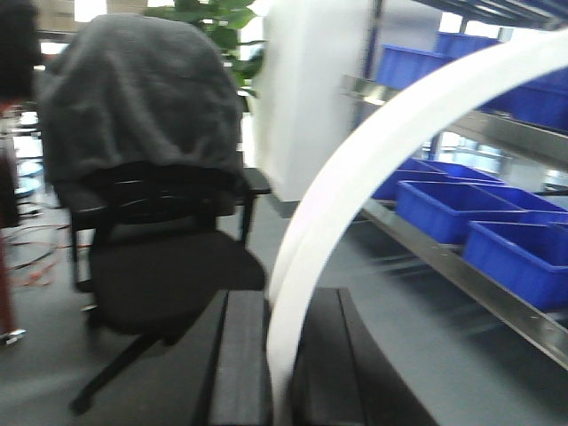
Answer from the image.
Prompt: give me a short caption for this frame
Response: Curved white tube held in a dark gripper

Prompt: Estimate the distance from the camera to the point at x=295, y=52.
Response: Somewhere near 2.2 m.

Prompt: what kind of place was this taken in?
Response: It's an indoor workspace with a plain grey floor and storage shelving along one side.

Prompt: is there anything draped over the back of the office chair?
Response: Yes, a grey cloth or garment is hanging over it.

